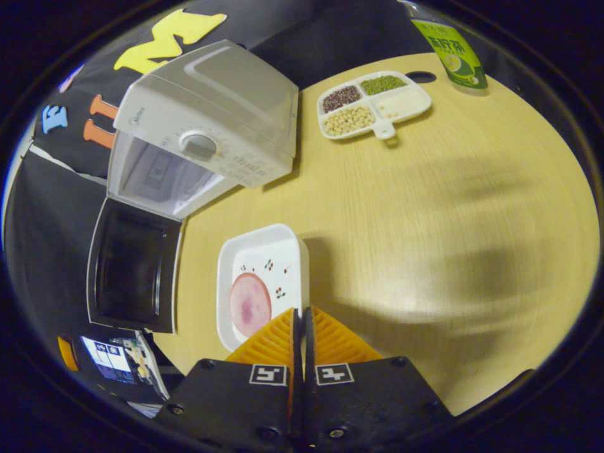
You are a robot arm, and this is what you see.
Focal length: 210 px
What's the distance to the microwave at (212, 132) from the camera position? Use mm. Relative to the camera, the microwave at (212, 132) sits at a depth of 178 mm.
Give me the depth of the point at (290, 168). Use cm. The depth of the point at (290, 168) is 25.8 cm.
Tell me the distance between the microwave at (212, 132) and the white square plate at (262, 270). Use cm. The distance of the microwave at (212, 132) from the white square plate at (262, 270) is about 18.0 cm.
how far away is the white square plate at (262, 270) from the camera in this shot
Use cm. Seen from the camera, the white square plate at (262, 270) lies at a depth of 20.5 cm.
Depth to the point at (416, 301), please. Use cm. The camera sees the point at (416, 301) at a depth of 13.7 cm.
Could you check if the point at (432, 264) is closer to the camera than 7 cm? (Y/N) N
